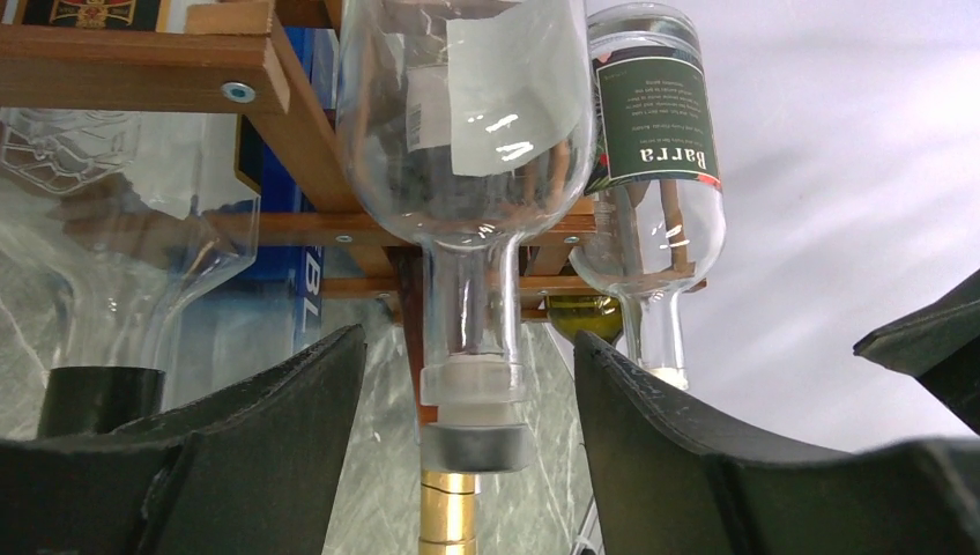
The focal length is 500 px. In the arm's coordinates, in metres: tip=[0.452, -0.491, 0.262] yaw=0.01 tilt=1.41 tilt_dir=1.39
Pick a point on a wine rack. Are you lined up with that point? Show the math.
Wine rack: pixel (139, 69)
Where the gripper would land if lowered straight down: (465, 339)
Error right in the picture ≈ -0.095 m
Error up in the picture ≈ 0.045 m
Picture right, in the arm's axes = (cos(yaw), sin(yaw)) = (cos(0.01), sin(0.01)) = (1.000, 0.010)
Picture up, in the arm's axes = (-sin(yaw), cos(yaw)) = (-0.010, 1.000)
Move = error right * picture right + error up * picture up = -0.095 * (1.000, 0.010) + 0.045 * (-0.010, 1.000) = (-0.095, 0.044) m
New position = tip + move = (0.452, -0.491) + (-0.095, 0.044) = (0.357, -0.447) m
Length of the move = sqrt((-0.095)^2 + 0.044^2) = 0.105 m
Lined up (within 0.02 m)? 0.105 >= 0.02, so no
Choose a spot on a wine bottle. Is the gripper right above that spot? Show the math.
Wine bottle: pixel (462, 127)
Where the gripper would land if lowered straight down: (465, 339)
Error right in the picture ≈ -0.023 m
Error up in the picture ≈ 0.056 m
Picture right, in the arm's axes = (cos(yaw), sin(yaw)) = (cos(0.01), sin(0.01)) = (1.000, 0.010)
Picture up, in the arm's axes = (-sin(yaw), cos(yaw)) = (-0.010, 1.000)
Move = error right * picture right + error up * picture up = -0.023 * (1.000, 0.010) + 0.056 * (-0.010, 1.000) = (-0.024, 0.056) m
New position = tip + move = (0.452, -0.491) + (-0.024, 0.056) = (0.428, -0.435) m
Length of the move = sqrt((-0.024)^2 + 0.056^2) = 0.061 m
Lined up (within 0.02 m)? 0.061 >= 0.02, so no
